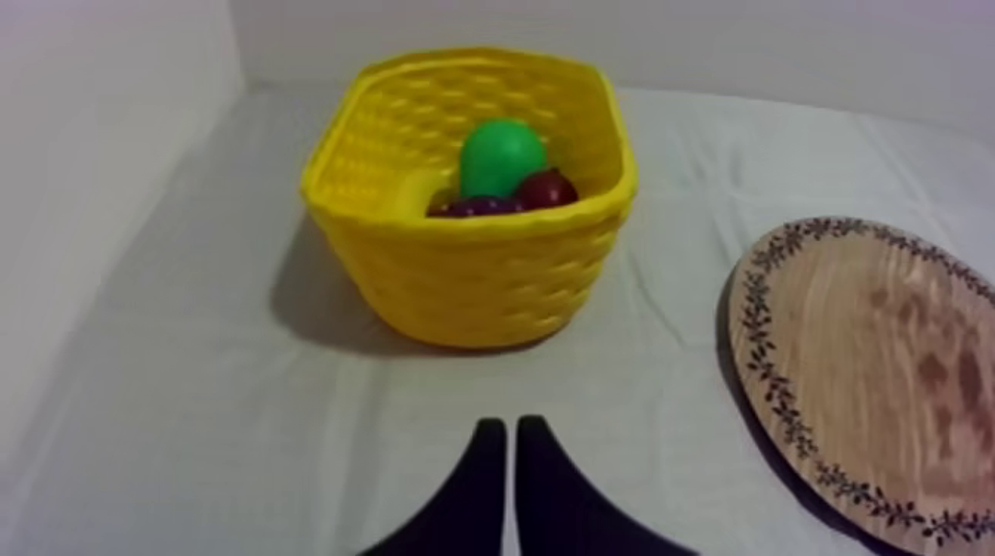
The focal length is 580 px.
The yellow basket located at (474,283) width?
Roughly 16.9 centimeters
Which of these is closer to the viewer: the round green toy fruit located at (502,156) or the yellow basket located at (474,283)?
The yellow basket
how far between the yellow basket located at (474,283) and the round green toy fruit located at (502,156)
Roughly 15.2 centimeters
